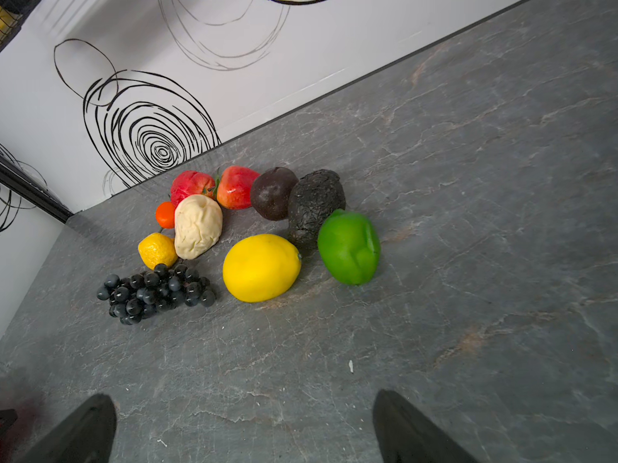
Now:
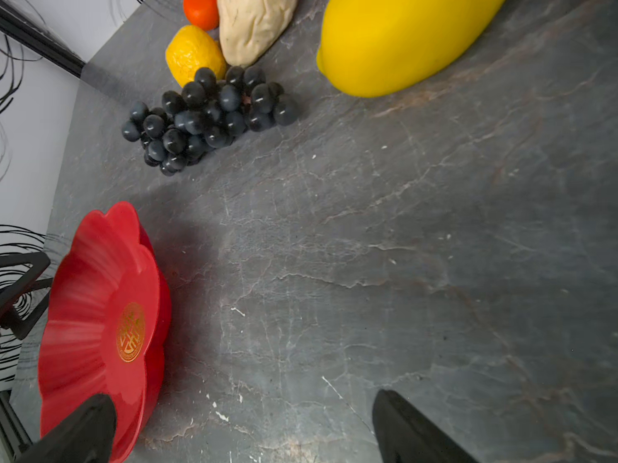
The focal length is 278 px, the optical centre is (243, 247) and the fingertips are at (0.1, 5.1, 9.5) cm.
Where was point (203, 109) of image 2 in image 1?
[157, 289]
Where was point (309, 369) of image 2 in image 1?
out of view
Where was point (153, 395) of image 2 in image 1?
out of view
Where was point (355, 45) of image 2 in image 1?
[236, 282]
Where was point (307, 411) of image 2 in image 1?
out of view
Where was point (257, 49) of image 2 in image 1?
[197, 253]
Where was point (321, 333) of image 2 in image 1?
[215, 458]
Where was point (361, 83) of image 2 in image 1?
[244, 296]
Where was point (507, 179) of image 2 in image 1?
[307, 358]
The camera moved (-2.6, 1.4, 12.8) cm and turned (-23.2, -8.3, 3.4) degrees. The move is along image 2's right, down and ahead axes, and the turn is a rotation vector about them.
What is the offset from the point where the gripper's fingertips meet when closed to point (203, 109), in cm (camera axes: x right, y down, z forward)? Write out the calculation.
Match in image 1: (157, 289)
Lens distortion: small, but non-square pixels can throw off triangulation
Estimated depth ≈ 22.9 cm
Right of the camera ≈ -3.3 cm
Down from the camera ≈ -10.6 cm
Offset = (right, down, depth) - fingertips = (-3.3, -10.6, 22.9) - (0.1, 5.1, 9.5) = (-3.4, -15.7, 13.4) cm
If I closed now, would that point be between the fingertips? no
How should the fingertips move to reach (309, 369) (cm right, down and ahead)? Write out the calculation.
Match in image 1: out of view, so can't triangulate
Estimated depth ≈ 17.5 cm
Right of the camera ≈ 4.1 cm
Down from the camera ≈ 7.2 cm
Offset = (right, down, depth) - fingertips = (4.1, 7.2, 17.5) - (0.1, 5.1, 9.5) = (4.0, 2.1, 8.0) cm
If I closed now, would that point be between the fingertips? no
